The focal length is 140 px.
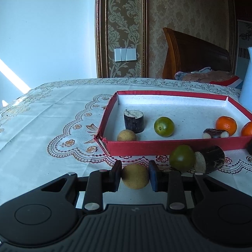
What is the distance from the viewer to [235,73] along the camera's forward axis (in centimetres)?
256.8

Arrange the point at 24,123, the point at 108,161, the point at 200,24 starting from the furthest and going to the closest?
the point at 200,24 > the point at 24,123 > the point at 108,161

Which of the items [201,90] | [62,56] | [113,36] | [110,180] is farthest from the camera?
[113,36]

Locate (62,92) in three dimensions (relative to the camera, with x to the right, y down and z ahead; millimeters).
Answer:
(-237, -124, 491)

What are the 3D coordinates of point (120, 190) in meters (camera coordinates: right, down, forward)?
(-0.007, 0.073, 0.153)

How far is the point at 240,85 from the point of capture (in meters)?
1.329

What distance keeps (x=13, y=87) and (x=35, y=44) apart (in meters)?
0.280

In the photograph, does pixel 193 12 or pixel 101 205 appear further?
pixel 193 12

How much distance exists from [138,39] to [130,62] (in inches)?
7.43

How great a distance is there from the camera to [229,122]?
0.216 m

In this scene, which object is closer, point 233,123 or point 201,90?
point 233,123

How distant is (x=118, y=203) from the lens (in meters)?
0.139

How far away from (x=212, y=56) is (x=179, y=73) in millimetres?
922

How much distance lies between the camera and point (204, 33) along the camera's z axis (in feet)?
4.579

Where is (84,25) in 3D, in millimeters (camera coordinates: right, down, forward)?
(-264, -611, 705)

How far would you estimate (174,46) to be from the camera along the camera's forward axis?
105.9 cm

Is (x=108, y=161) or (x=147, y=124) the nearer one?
(x=108, y=161)

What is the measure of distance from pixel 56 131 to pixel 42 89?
406mm

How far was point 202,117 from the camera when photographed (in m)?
0.294

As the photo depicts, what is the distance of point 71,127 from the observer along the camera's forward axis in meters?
0.276

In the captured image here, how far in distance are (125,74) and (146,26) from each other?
0.418 metres

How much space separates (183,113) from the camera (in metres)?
0.312

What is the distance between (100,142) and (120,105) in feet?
0.586
